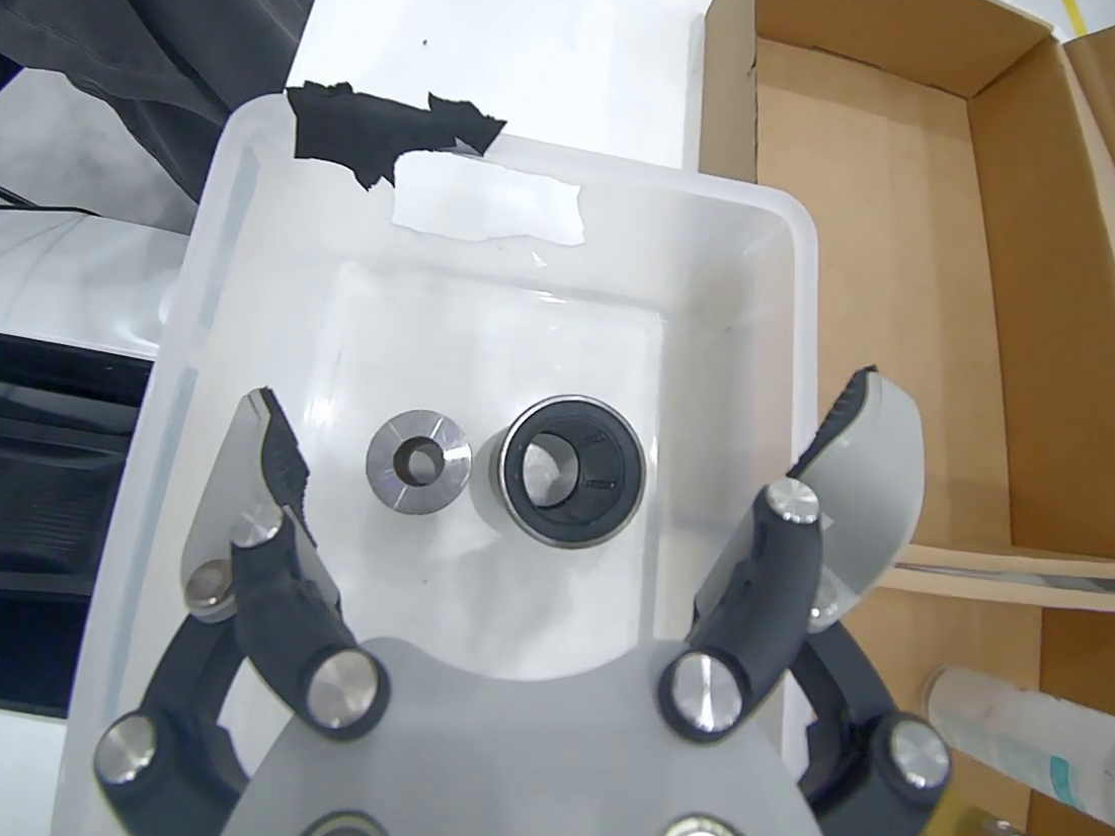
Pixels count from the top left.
> need width of the dark linear bearing at (606, 494)
Measure in centimeters.
5.0 cm
